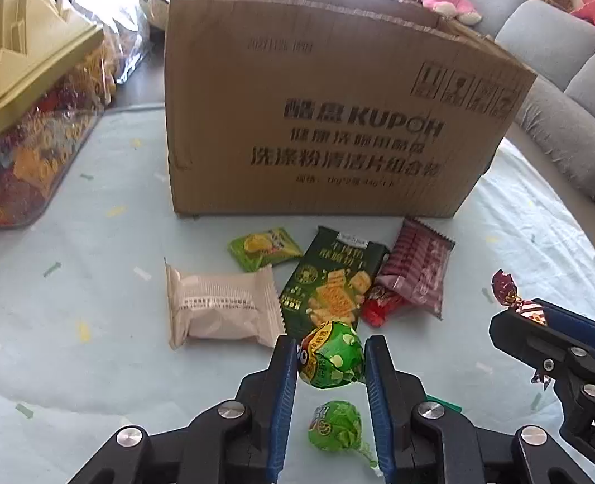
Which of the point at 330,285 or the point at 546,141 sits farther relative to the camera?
the point at 546,141

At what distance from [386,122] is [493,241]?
0.162 meters

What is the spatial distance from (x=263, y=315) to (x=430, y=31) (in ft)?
0.588

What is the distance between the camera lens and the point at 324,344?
114 mm

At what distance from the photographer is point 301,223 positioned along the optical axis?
0.818ft

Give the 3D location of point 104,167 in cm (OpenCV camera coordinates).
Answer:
(-16.9, -6.5, 26.2)

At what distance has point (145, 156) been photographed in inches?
10.99

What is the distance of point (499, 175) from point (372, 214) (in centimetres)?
22.0

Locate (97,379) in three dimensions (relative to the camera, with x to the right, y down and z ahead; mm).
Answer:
(-109, 71, 150)

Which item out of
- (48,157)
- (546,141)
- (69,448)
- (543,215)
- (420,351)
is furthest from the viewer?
(546,141)

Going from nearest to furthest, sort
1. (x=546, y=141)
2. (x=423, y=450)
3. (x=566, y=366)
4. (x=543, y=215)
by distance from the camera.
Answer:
(x=423, y=450) < (x=566, y=366) < (x=543, y=215) < (x=546, y=141)

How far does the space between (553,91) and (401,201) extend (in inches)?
42.79

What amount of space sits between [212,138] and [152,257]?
8.5 centimetres

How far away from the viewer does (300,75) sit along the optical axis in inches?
6.61

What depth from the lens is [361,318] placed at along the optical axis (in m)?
0.203

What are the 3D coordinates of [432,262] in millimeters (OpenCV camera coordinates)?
(93, 14, 224)

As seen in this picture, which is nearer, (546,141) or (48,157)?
(48,157)

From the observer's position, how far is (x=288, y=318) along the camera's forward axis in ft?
0.616

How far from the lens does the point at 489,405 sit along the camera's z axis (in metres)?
0.169

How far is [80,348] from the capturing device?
160 mm

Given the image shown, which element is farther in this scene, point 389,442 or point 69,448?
point 69,448

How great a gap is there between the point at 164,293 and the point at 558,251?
361 mm

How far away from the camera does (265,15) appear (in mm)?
140
